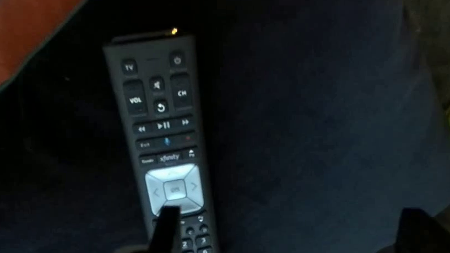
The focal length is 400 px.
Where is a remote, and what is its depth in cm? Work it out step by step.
Location: (150, 59)
Edges: (133, 163), (205, 154)
Size in the image = √((205 - 133)² + (163 - 154)²) = 73 px
Real size ≈ 4.5 cm
Distance from the camera = focal length × real size / size in the image = 400 × 4.5 / 73 = 24.7 cm
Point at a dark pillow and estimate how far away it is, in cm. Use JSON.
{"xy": [13, 201], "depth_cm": 27.1}
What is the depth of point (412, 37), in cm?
27.6
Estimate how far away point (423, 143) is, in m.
0.327
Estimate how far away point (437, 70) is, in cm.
51.8
